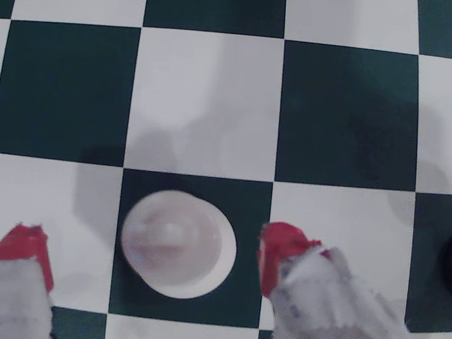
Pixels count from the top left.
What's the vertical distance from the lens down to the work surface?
6.0 inches

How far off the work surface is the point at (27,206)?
0.0 inches

